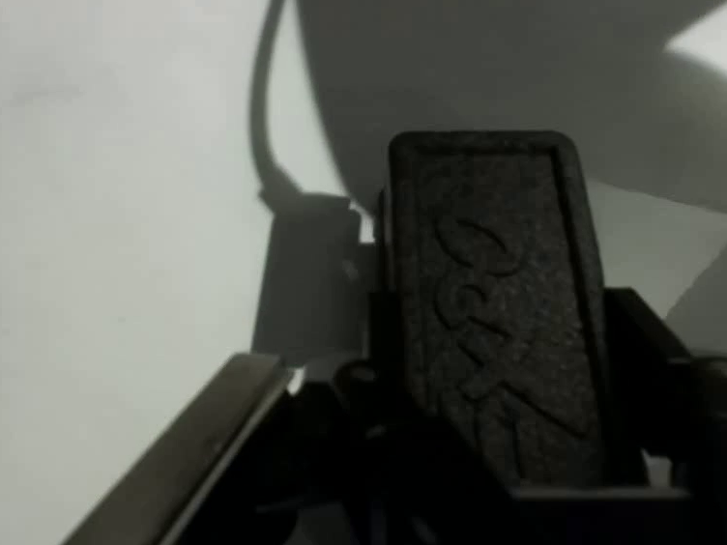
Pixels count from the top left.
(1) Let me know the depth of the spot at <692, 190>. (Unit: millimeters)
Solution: 221 mm.
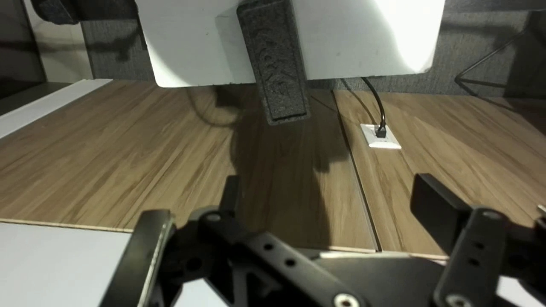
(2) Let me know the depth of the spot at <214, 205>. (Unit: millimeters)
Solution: 618 mm.
